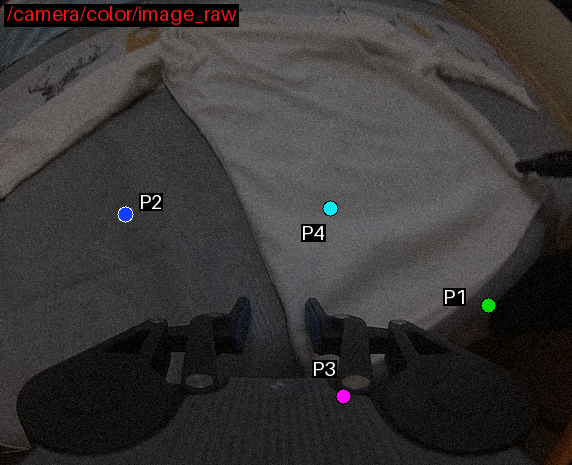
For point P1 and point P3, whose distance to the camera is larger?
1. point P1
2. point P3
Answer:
1.
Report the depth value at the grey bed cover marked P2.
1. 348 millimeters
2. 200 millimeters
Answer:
2.
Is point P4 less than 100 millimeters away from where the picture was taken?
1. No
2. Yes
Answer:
1.
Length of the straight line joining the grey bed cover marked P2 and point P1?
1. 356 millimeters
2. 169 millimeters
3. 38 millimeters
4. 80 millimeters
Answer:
1.
